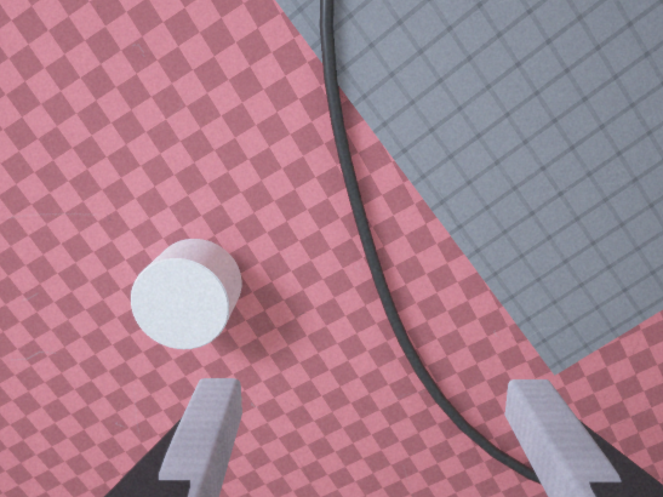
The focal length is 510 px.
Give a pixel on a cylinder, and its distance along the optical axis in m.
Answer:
(187,293), 0.215 m

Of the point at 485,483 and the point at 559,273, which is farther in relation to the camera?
the point at 485,483

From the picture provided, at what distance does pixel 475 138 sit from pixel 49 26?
187 millimetres

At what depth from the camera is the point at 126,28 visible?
21.1 cm

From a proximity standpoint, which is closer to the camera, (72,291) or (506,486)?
(72,291)

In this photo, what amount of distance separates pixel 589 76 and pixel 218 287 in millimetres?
179

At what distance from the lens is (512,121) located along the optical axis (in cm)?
21.9

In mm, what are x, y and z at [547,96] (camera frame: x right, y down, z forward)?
(91, -65, 215)

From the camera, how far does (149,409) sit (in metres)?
0.268

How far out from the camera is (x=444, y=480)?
0.278 meters

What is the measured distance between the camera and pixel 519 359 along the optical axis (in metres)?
0.255

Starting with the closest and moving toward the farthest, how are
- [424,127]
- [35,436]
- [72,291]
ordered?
1. [424,127]
2. [72,291]
3. [35,436]

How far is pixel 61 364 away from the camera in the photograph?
261mm

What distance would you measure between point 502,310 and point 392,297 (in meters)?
0.054

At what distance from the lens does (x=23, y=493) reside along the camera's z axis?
0.286 meters

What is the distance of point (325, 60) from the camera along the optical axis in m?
0.208

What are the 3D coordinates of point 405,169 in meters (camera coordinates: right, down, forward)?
(0.033, -0.035, 0.226)

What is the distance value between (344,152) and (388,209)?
3.4 centimetres
